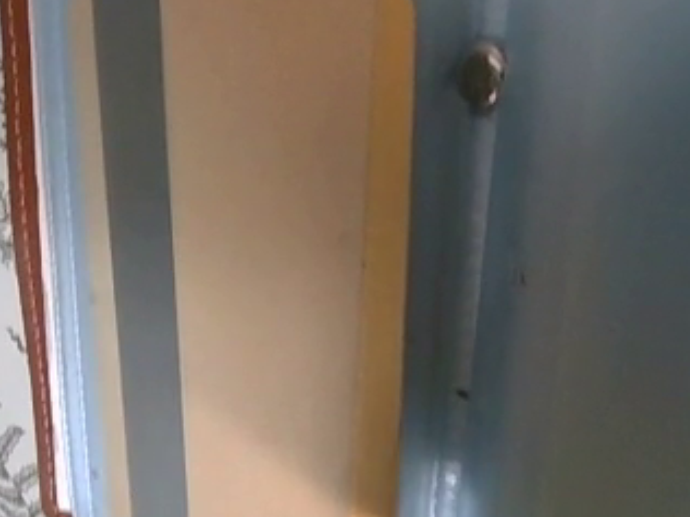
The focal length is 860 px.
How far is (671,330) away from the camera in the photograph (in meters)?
0.077

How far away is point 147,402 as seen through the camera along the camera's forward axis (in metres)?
0.122

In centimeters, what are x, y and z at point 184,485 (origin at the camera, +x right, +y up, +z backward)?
(-2.3, -3.3, -12.1)

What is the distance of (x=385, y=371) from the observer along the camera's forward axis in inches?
3.76

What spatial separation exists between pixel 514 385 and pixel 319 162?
3.2 cm

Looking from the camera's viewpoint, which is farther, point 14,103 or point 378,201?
point 14,103

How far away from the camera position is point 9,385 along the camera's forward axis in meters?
0.164

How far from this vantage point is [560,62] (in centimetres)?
7.8

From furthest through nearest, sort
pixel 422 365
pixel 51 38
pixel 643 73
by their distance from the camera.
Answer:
1. pixel 51 38
2. pixel 422 365
3. pixel 643 73

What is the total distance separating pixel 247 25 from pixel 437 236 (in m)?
0.032

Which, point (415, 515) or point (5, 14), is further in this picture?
point (5, 14)

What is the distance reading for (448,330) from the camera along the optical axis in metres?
0.093

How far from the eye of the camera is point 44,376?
141mm

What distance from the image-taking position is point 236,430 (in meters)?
0.112

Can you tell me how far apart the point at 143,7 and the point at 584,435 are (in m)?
0.071

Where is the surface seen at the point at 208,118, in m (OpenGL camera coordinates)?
(-0.016, 0.017, -0.102)

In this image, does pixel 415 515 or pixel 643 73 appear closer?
pixel 643 73

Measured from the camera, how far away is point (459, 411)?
0.309 ft

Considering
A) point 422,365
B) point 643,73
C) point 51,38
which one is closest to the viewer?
point 643,73

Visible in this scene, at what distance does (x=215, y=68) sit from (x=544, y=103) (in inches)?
1.57

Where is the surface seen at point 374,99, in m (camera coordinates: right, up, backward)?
(0.003, 0.016, -0.088)

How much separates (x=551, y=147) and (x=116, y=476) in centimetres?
8.8

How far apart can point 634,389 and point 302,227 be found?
0.040 meters
